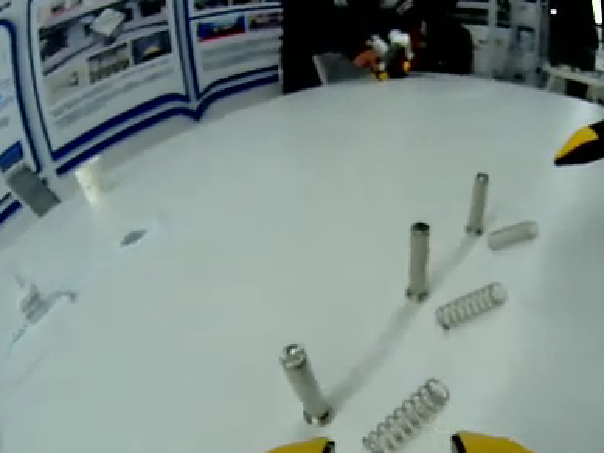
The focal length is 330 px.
[INFO] the spot at (575,93) camera range: 365.5 centimetres
[INFO] closer to camera (the spot at (247,78) vs the spot at (260,208)): the spot at (260,208)
[INFO] farther from camera (the spot at (239,162) vs the spot at (230,202)): the spot at (239,162)
